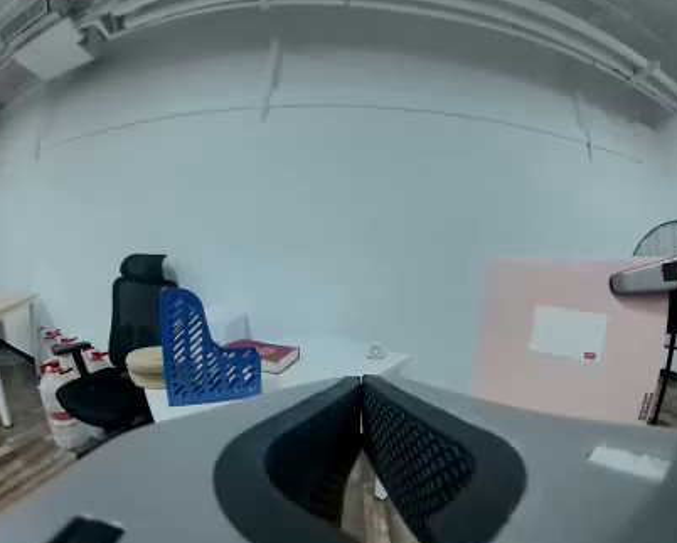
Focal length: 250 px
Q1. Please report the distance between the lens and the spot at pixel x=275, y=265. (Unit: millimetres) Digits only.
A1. 1532

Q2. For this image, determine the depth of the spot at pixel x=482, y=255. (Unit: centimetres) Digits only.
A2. 149.2

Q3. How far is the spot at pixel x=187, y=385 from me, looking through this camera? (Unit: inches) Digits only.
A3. 24.8

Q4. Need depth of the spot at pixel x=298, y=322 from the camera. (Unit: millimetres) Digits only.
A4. 1544

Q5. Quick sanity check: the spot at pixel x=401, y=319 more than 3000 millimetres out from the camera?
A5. no

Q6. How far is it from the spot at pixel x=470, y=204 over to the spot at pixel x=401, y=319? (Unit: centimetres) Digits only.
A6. 86.2

